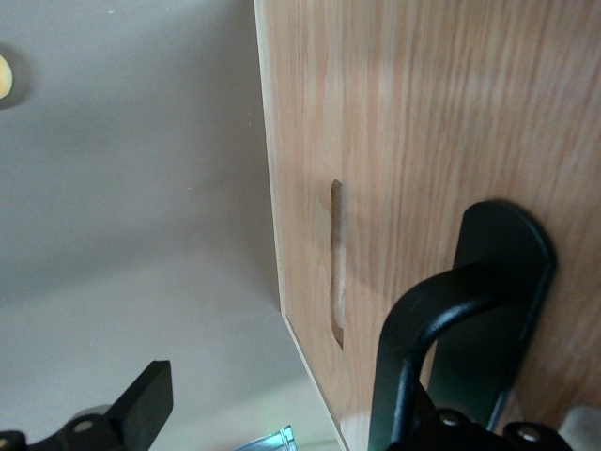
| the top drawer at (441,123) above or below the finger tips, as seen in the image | above |
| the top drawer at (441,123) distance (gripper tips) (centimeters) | 11 |
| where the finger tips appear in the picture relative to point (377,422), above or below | above |
